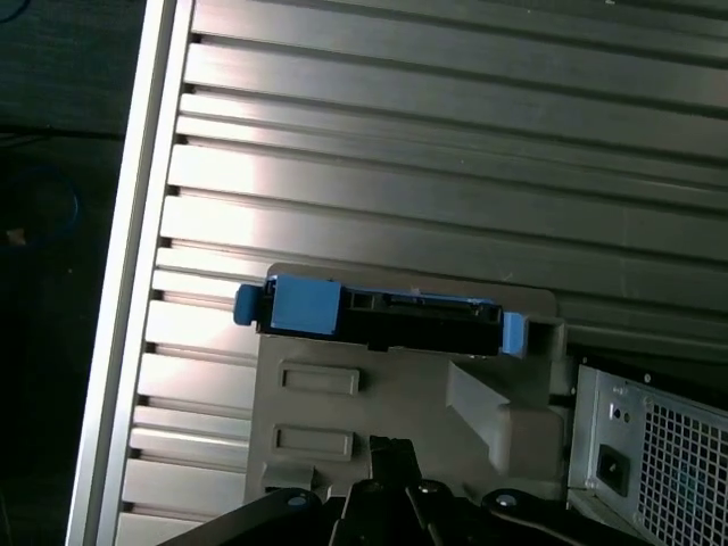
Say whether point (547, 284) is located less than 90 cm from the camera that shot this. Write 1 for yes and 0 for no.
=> 1
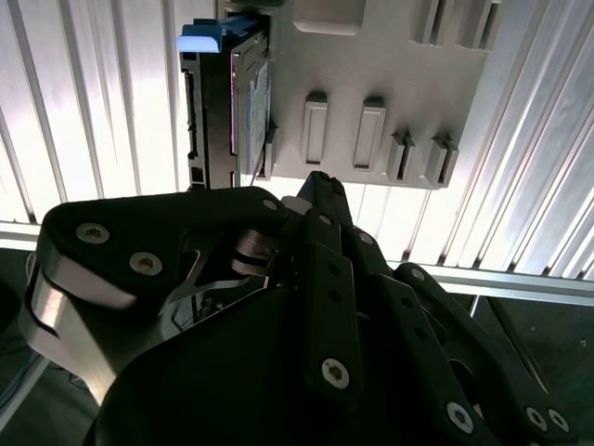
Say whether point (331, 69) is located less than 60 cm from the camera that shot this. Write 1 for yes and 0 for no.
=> 1
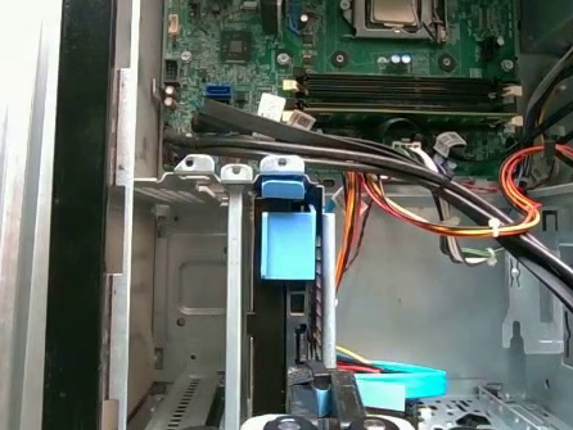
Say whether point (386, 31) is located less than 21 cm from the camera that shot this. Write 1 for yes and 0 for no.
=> 0
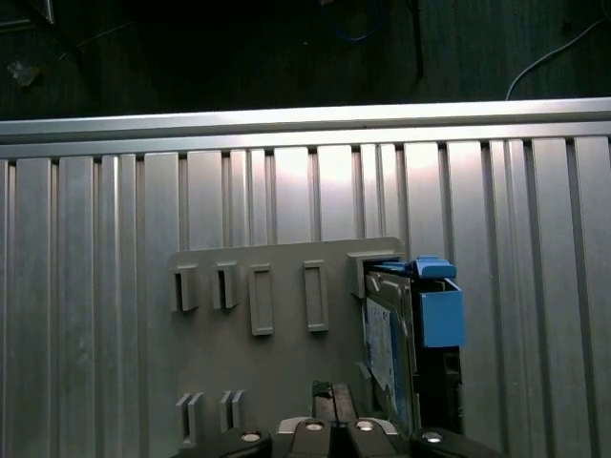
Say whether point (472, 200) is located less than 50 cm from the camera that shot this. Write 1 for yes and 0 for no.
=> 1
